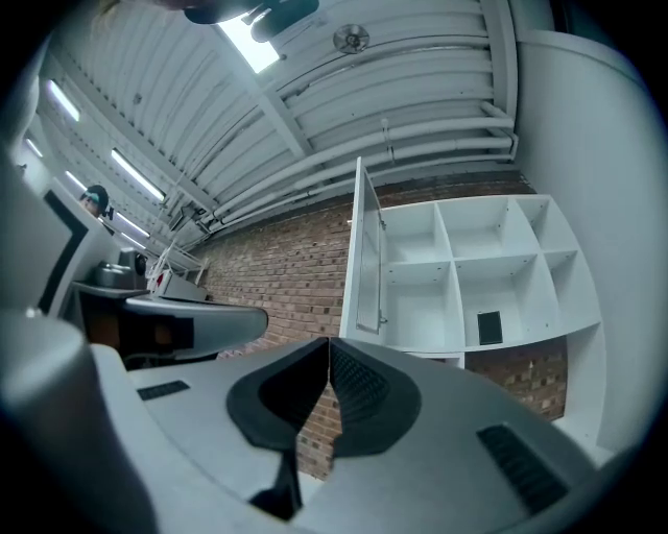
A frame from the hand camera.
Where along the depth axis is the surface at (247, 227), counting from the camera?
Close to 80 in.
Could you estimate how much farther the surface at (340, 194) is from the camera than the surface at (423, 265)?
36 in, approximately.
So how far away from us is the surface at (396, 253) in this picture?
Around 34 in.
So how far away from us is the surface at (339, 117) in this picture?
Maybe 43 in.
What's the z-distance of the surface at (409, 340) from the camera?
Maybe 25 in.
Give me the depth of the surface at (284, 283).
Looks like 48 in.
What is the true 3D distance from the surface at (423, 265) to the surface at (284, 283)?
39 in or so.
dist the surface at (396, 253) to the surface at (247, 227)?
I get 79 in.
